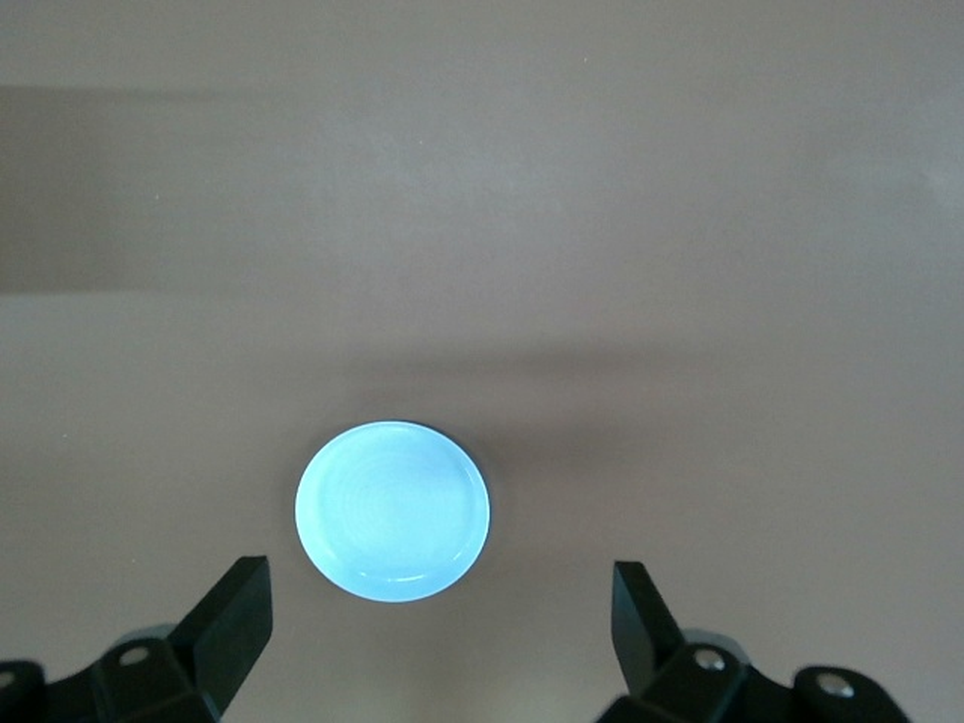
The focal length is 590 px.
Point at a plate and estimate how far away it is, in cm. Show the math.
Location: (393, 497)
Opposite edges: (295, 511), (488, 511)
Span in the image = 488 − 295 = 193 px
Physical span ≈ 18.6 cm
Distance from the camera = focal length × physical span / span in the image = 590 × 18.6 / 193 = 56.9 cm
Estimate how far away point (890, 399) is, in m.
0.573
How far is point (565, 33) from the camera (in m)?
0.506
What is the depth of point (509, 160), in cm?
52.4
